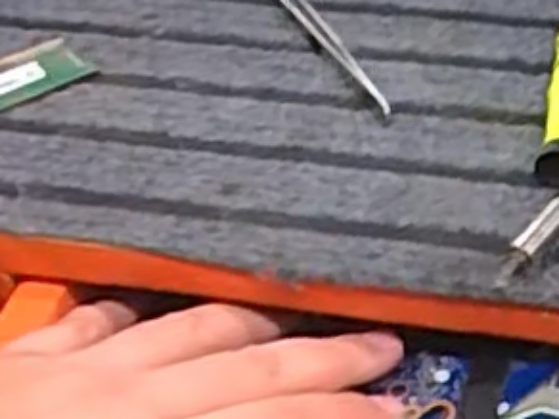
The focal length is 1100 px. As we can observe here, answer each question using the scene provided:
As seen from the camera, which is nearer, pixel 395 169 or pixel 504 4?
pixel 395 169

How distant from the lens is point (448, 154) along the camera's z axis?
0.385m

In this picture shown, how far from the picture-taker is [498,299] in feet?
1.080

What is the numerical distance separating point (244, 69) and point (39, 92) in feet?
0.261

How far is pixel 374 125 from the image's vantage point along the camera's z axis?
40.0 centimetres

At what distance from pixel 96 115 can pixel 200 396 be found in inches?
5.83

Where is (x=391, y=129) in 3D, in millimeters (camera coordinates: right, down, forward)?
(41, -29, 398)

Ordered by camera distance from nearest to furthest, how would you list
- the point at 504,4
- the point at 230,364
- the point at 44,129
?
the point at 230,364, the point at 44,129, the point at 504,4

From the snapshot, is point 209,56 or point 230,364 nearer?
point 230,364

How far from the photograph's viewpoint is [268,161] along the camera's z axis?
0.391m

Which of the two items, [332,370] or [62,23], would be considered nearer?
[332,370]

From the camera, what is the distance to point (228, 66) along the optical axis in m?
0.442

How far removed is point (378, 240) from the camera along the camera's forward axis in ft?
1.160

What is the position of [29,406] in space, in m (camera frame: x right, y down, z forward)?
(-0.064, 0.051, 0.291)

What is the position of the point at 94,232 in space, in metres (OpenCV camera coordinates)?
(-0.061, 0.008, 0.371)

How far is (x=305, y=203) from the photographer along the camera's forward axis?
1.213ft

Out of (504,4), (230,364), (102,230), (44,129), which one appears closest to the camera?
(230,364)

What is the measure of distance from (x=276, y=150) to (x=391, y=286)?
8.2cm

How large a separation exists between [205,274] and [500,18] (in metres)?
0.186

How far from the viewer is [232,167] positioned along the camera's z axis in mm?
390

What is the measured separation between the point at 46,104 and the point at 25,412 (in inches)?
6.62

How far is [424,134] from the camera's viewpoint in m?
0.394

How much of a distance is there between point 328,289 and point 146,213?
0.230 ft
